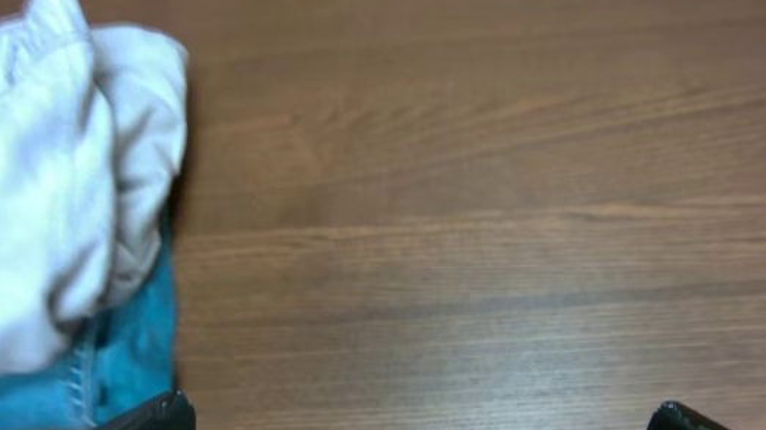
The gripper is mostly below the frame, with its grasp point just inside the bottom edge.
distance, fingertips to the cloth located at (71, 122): 32 centimeters.
